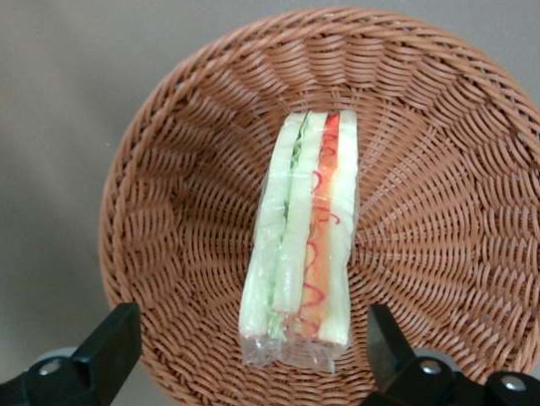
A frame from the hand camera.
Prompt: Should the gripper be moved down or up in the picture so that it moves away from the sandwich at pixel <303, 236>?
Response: down

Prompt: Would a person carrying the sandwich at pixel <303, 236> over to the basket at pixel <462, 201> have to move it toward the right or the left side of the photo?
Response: right

